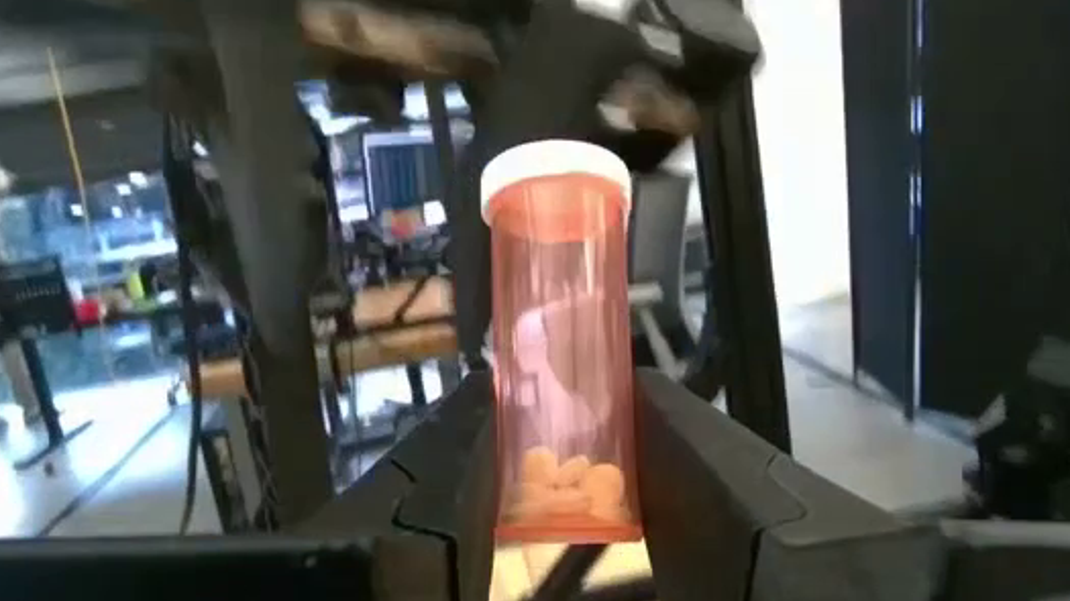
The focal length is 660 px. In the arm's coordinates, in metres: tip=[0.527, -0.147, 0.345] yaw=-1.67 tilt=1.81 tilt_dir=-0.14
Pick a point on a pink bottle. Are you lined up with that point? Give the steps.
Pink bottle: pixel (555, 182)
Where the gripper would land if lowered straight down: (556, 404)
Offset right in the image ~ 0.005 m
Offset up in the image ~ 0.000 m
Image right, in the arm's axes = (cos(yaw), sin(yaw)) = (cos(-1.67), sin(-1.67)) = (-0.099, -0.995)
Image up, in the arm's axes = (-sin(yaw), cos(yaw)) = (0.995, -0.099)
Move = offset right * image right + offset up * image up = 0.005 * (-0.099, -0.995) + 0.000 * (0.995, -0.099) = (0.000, -0.005) m
New position = tip + move = (0.527, -0.147) + (0.000, -0.005) = (0.527, -0.152) m
Length of the move = sqrt(0.000**2 + (-0.005)**2) = 0.005 m
Lined up (within 0.02 m)? 0.005 < 0.02, so yes
